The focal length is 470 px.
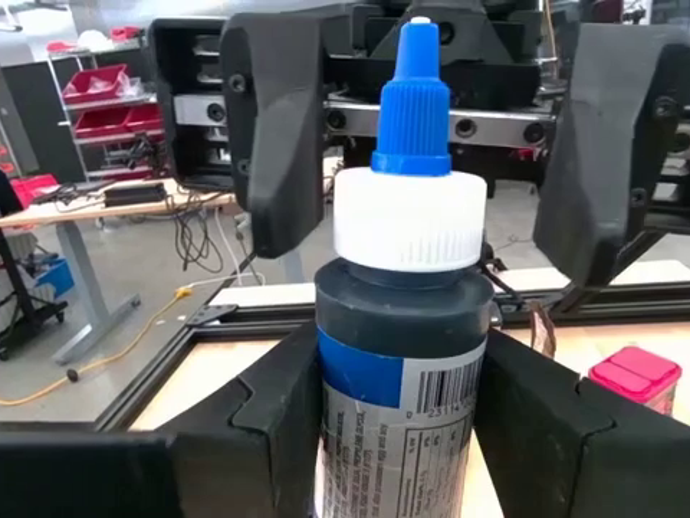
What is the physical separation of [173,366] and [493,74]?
0.57m

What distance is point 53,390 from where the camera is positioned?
215.2 cm

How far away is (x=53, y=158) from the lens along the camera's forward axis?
4.64m

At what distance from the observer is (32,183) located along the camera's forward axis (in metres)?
2.30

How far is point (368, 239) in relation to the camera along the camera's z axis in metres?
0.08

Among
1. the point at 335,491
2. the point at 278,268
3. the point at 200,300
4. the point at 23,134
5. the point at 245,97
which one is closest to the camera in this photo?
the point at 335,491

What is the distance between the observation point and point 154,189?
81.15 inches

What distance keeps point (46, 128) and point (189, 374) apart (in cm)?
499.1

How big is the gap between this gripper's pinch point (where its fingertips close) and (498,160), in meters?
0.08

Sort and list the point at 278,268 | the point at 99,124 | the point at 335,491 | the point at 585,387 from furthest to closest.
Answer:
the point at 99,124, the point at 278,268, the point at 335,491, the point at 585,387

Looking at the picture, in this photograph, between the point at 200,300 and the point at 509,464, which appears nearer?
the point at 509,464

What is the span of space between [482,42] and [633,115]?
0.194 feet

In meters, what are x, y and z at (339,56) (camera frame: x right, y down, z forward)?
(-0.002, -0.065, 0.150)

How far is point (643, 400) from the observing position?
1.120ft

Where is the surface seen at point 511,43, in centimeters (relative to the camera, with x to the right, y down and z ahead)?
(5.4, -7.0, 14.9)

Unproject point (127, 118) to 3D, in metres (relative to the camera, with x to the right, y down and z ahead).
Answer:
(-1.893, -1.217, 4.063)

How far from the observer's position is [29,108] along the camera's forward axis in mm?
4493

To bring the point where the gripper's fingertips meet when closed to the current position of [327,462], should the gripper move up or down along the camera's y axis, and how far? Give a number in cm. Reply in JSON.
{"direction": "down", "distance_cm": 2.1}

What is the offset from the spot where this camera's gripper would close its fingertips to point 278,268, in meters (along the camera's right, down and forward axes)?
(-0.474, 0.046, 3.125)

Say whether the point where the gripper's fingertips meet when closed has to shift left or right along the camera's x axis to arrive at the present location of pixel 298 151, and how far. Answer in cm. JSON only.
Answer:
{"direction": "left", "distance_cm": 2.2}

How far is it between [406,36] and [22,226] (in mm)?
2464

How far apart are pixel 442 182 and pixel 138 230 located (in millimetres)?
4932

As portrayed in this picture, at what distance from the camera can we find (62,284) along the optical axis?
3.06 m

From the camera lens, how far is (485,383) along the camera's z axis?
0.289ft

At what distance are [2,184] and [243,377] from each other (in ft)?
8.59

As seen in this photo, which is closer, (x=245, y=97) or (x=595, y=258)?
(x=595, y=258)

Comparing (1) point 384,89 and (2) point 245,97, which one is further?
(2) point 245,97
